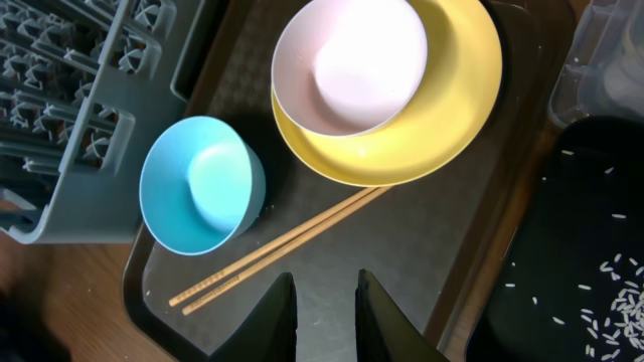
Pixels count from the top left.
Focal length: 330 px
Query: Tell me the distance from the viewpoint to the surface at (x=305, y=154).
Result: Around 0.283 metres
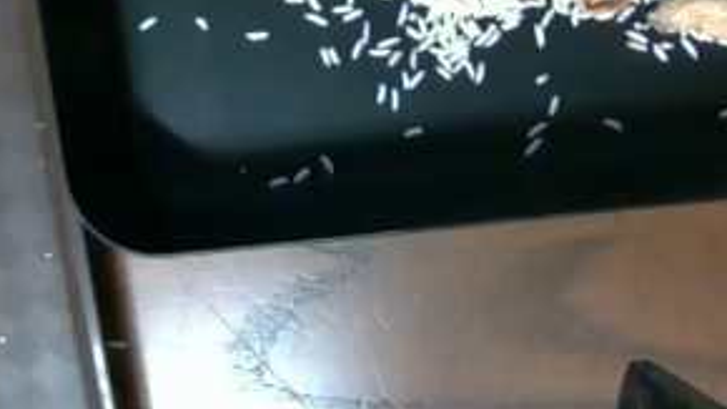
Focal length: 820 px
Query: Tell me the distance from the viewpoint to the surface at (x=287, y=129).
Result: Around 0.253 metres
